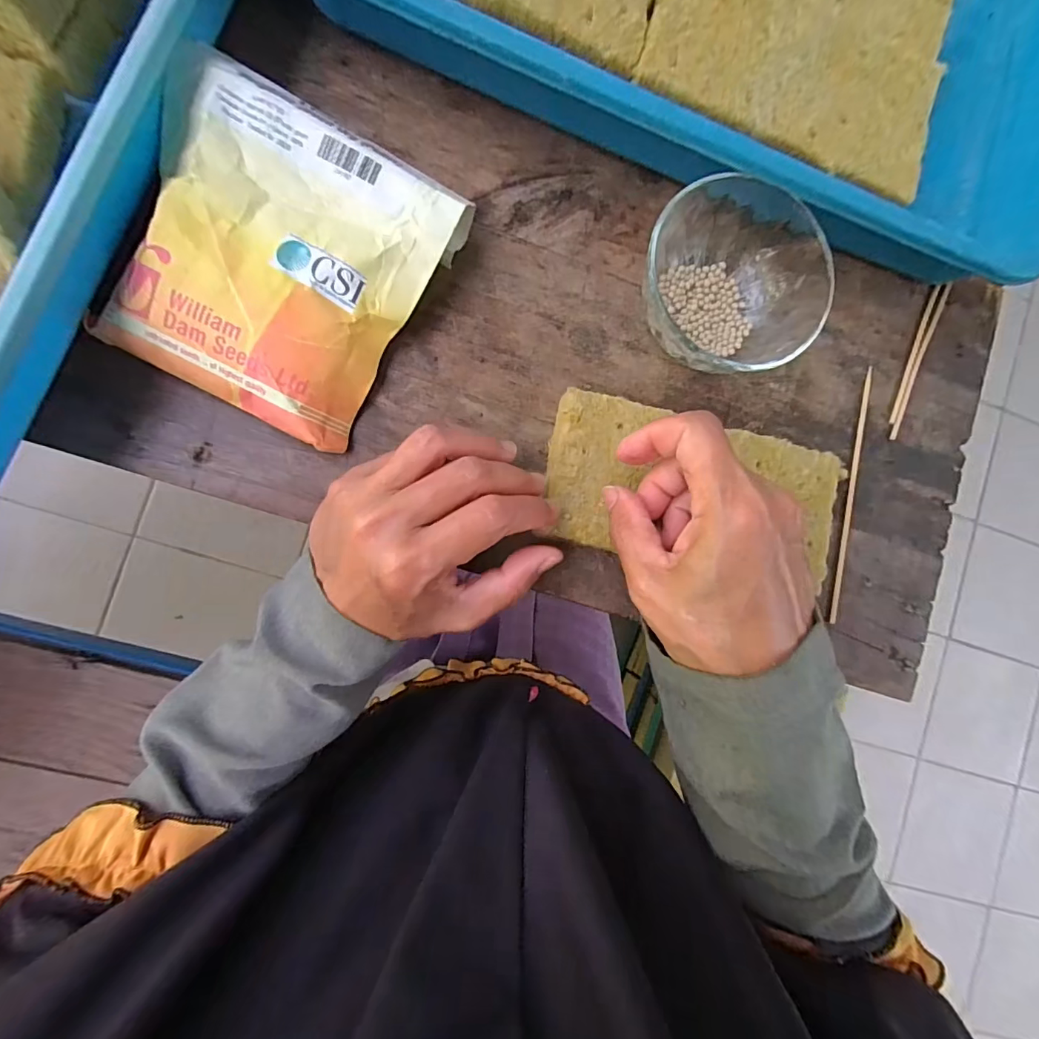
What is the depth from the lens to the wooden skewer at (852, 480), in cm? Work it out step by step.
Opposite edges: (868, 366), (831, 623)
Actual span parallel to the image plane ≈ 14.8 cm
Span in pixels = √((868 − 831)² + (623 − 366)²) = 260 px
Focal length ≈ 470 px
Depth = focal length × actual span / span in pixels = 470 × 14.8 / 260 = 26.8 cm
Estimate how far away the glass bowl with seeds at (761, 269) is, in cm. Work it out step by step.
Opposite edges: (736, 172), (736, 373)
Actual span parallel to the image plane ≈ 10.1 cm
Span in pixels = 373 − 172 = 201 px
Depth = focal length × actual span / span in pixels = 470 × 10.1 / 201 = 23.6 cm
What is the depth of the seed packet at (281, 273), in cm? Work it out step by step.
Opposite edges: (164, 95), (462, 248)
Actual span parallel to the image plane ≈ 15.0 cm
Span in pixels = √((462 − 164)² + (248 − 95)²) = 335 px
Depth = focal length × actual span / span in pixels = 470 × 15.0 / 335 = 21.0 cm
